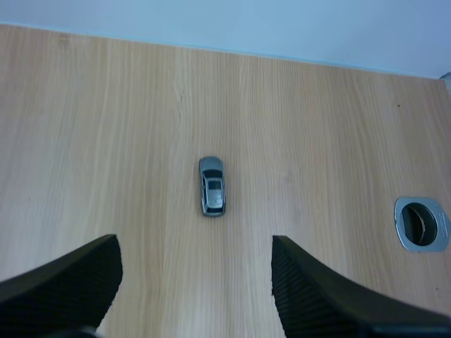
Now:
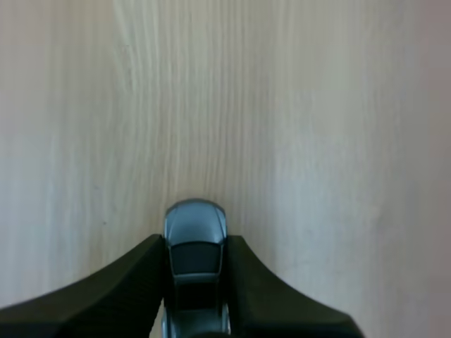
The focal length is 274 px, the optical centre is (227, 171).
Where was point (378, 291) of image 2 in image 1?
[288, 207]
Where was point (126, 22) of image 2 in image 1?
[179, 93]
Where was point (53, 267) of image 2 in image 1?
[147, 189]
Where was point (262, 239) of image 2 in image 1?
[236, 182]
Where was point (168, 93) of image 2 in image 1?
[196, 121]
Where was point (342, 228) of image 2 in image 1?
[271, 180]
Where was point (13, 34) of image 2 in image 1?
[134, 97]
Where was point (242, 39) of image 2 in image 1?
[227, 101]
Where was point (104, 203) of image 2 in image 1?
[169, 164]
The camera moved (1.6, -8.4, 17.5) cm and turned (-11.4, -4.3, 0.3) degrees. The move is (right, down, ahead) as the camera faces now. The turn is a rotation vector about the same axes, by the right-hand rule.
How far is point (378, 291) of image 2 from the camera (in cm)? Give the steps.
Match in image 1: (288, 207)
Lens distortion: small
Without the rotation = (288, 207) rotated by (11.4, 4.3, -0.3) degrees = (310, 152)
Shift in y = 152 − 291 = -139 px
Pixels from centre = 152 − 171 = -19 px
Depth = (focal length × move down − pixels from centre × move ahead) / shift = (274 × (-8.4) − (-19) × 17.5) / (-139) = (-2301.6 − (-332.5)) / (-139) = -1969.1 / (-139) = 14.2 cm
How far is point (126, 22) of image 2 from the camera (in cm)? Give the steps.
Match in image 1: (179, 93)
Lens distortion: small
Without the rotation = (179, 93) rotated by (11.4, 4.3, -0.3) degrees = (196, 31)
Shift in x = 196 − 126 = 70 px
Pixels from centre = 196 − 227 = -31 px
Depth = (focal length × move right − pixels from centre × move ahead) / shift = (274 × 1.6 − (-31) × 17.5) / 70 = (438.4 − (-542.5)) / 70 = 980.9 / 70 = 14.0 cm
